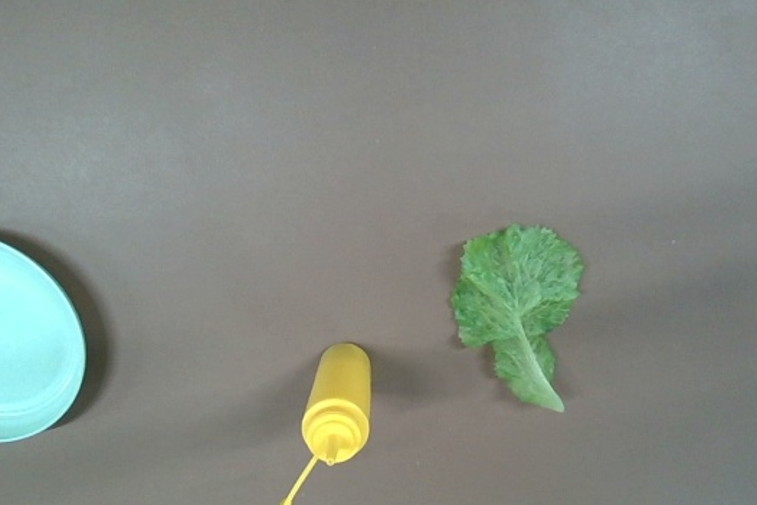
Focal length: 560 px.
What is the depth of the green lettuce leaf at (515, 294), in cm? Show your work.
Actual span ≈ 13.7 cm
Opposite edges: (503, 378), (525, 227)
Span in pixels = sqrt((525 - 503)^2 + (378 - 227)^2) = 153 px
Depth = focal length * actual span / span in pixels = 560 * 13.7 / 153 = 50.1 cm
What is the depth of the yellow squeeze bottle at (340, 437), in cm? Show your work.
Actual span ≈ 4.5 cm
Opposite edges: (302, 426), (364, 444)
Span in pixels = sqrt((364 - 302)^2 + (444 - 426)^2) = 65 px
Depth = focal length * actual span / span in pixels = 560 * 4.5 / 65 = 38.8 cm
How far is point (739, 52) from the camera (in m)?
0.45
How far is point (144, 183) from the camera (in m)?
0.48
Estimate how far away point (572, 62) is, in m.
0.45
